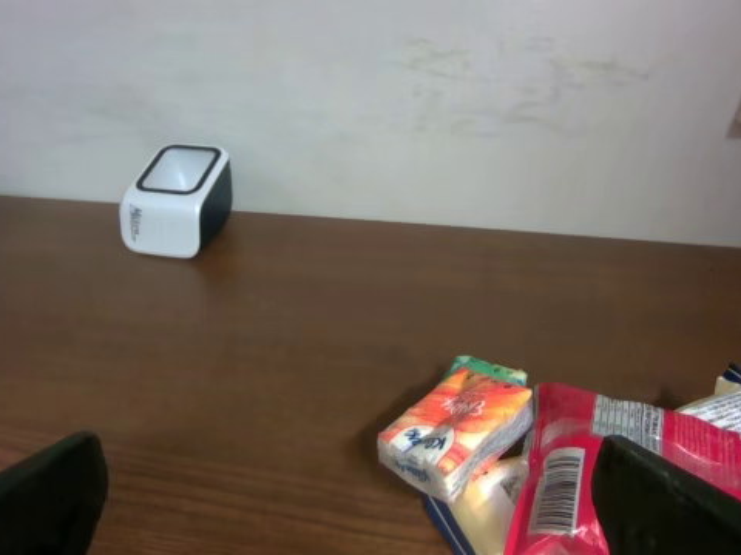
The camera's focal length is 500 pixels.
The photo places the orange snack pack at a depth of 0.26 m.
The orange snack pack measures 0.05 m across.
